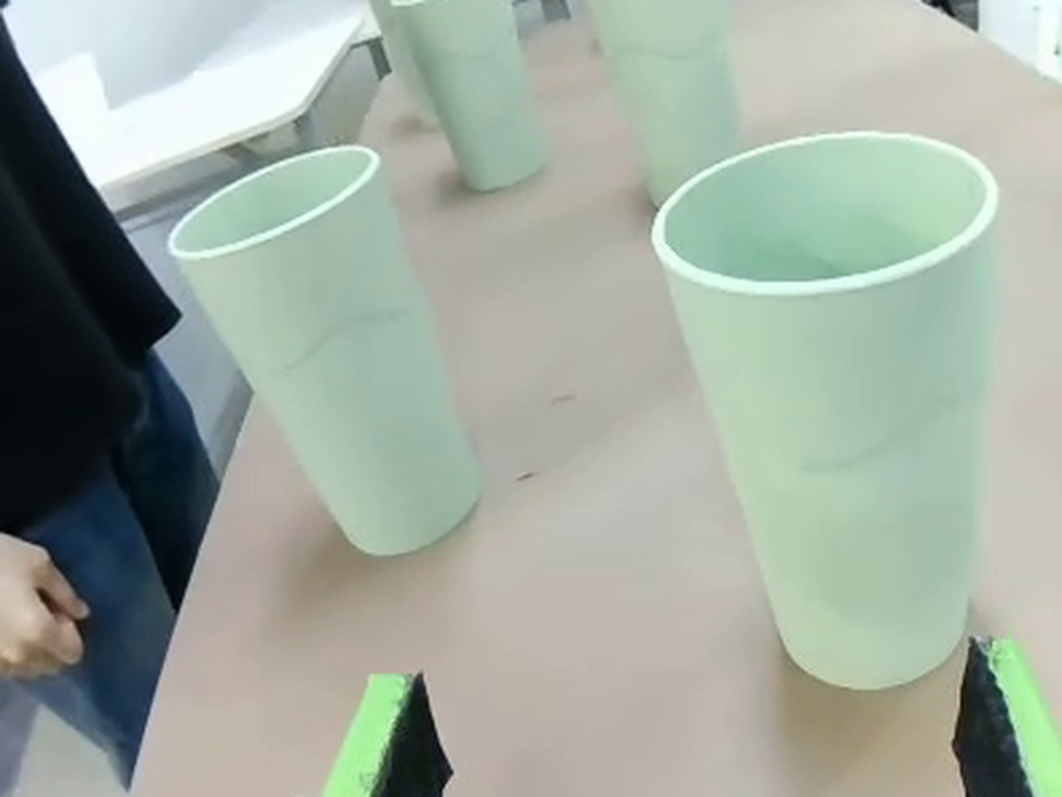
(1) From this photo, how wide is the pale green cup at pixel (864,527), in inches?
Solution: 2.9
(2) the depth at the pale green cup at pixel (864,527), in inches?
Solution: 9.9
